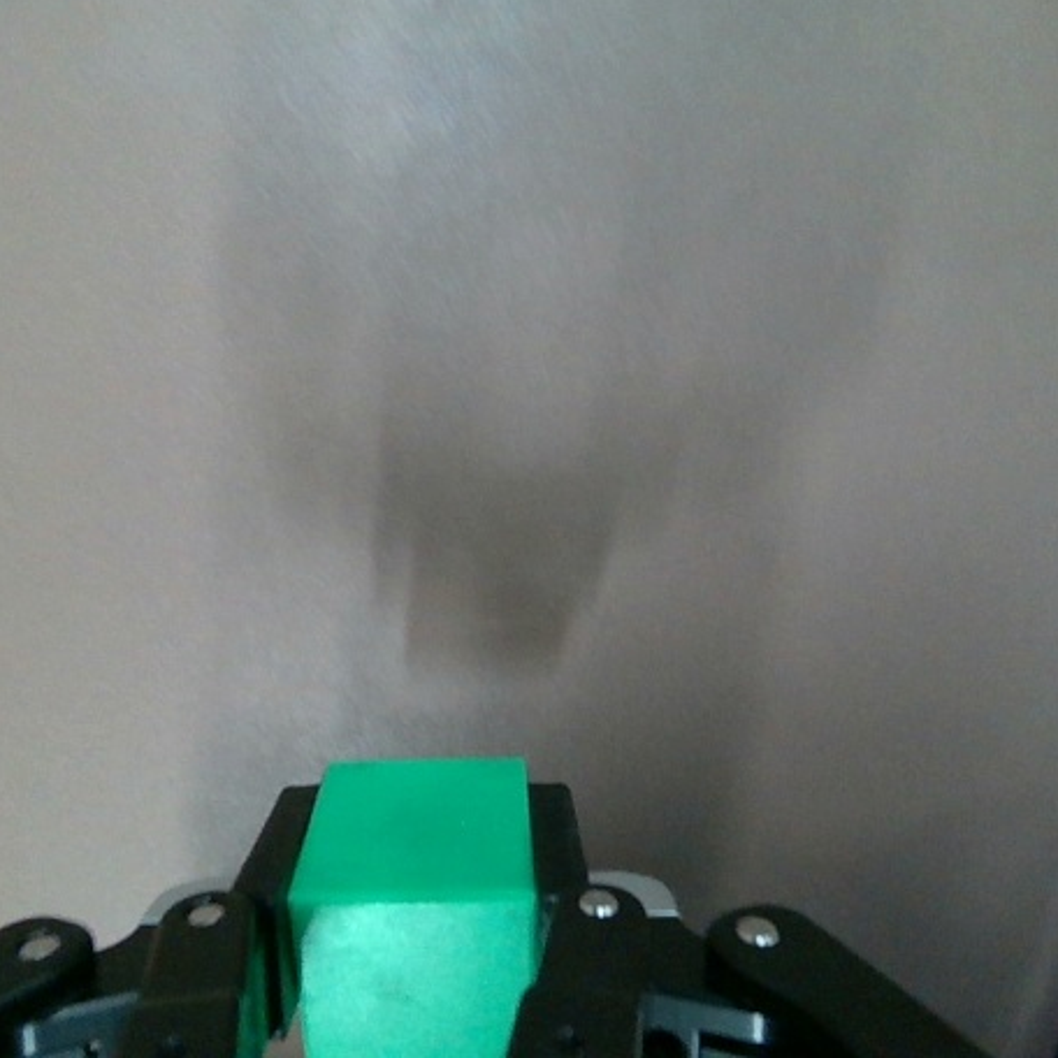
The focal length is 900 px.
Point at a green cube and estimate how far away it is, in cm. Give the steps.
Location: (414, 901)
Opposite edges: (291, 908), (537, 908)
Apparent size = 537 − 291 = 246 px
Physical size ≈ 3.4 cm
Distance = focal length × physical size / apparent size = 900 × 3.4 / 246 = 12.4 cm
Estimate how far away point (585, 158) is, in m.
0.19
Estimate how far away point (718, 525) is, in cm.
21.0
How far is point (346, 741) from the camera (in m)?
0.22
